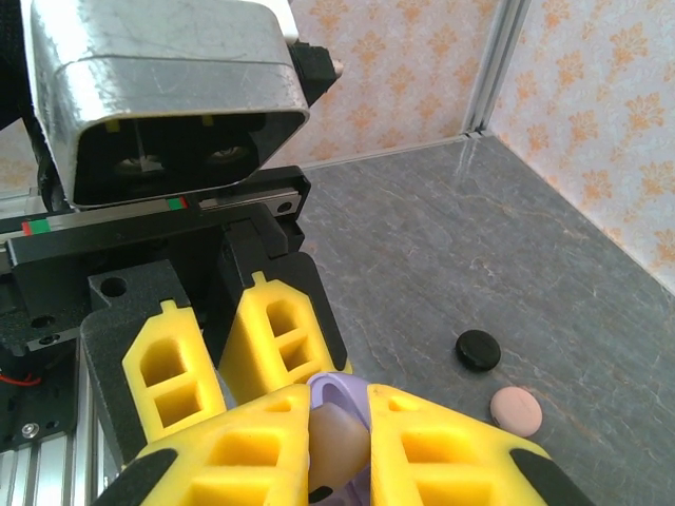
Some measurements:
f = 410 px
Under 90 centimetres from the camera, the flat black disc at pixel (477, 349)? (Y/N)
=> Y
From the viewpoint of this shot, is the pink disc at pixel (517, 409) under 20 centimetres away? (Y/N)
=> N
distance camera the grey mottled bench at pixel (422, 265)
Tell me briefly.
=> Roughly 56.4 centimetres.
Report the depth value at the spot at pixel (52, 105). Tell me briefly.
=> Somewhere near 6.8 centimetres.
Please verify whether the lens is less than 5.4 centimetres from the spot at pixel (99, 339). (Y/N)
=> N
